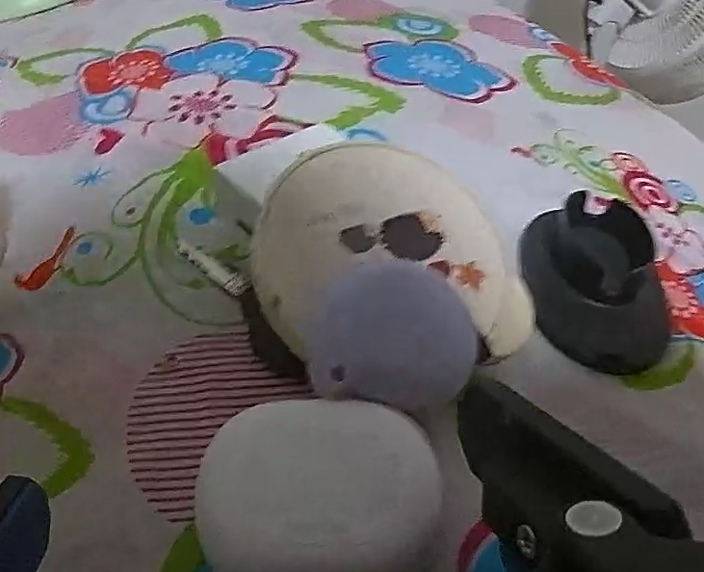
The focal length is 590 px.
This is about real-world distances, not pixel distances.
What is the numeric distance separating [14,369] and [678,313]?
0.214m

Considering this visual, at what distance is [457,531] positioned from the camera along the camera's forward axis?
12.7cm

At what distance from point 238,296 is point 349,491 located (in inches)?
3.15

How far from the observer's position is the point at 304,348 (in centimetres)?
14.2

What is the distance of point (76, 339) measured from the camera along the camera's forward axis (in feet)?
0.520

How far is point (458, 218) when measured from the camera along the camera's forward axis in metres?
0.172

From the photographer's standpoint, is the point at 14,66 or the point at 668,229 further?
the point at 14,66

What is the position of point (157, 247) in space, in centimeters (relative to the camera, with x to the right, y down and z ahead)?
(-6.4, -1.3, 19.0)

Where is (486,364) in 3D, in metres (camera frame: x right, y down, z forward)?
(0.038, 0.021, 0.162)

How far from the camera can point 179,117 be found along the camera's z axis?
0.830 ft

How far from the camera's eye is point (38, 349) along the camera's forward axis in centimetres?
15.5

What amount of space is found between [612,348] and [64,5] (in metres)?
0.451

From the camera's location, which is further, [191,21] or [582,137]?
[191,21]

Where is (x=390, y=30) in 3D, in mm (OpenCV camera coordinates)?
(28, -159, 345)

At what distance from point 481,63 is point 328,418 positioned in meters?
0.261

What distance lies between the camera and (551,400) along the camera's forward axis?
0.156m

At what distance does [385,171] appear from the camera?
17.1 cm

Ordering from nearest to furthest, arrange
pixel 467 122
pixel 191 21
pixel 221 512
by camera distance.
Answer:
pixel 221 512 < pixel 467 122 < pixel 191 21

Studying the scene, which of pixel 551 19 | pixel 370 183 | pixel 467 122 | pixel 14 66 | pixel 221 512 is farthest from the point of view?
pixel 551 19

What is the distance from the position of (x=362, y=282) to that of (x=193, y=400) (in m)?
0.053

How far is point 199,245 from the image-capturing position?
19.1cm

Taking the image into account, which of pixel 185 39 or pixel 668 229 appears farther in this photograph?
pixel 185 39

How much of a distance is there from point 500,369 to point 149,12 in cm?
34.5
